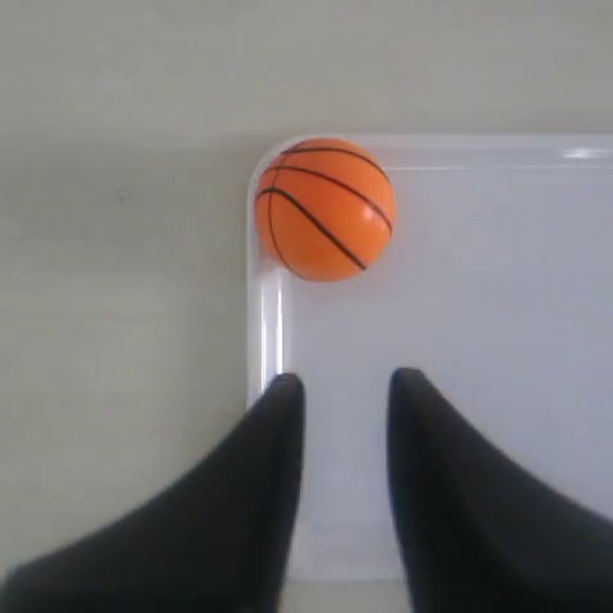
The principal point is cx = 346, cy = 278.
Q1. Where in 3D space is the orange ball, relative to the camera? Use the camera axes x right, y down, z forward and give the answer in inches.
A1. (-0.3, -1.0, 9.4)

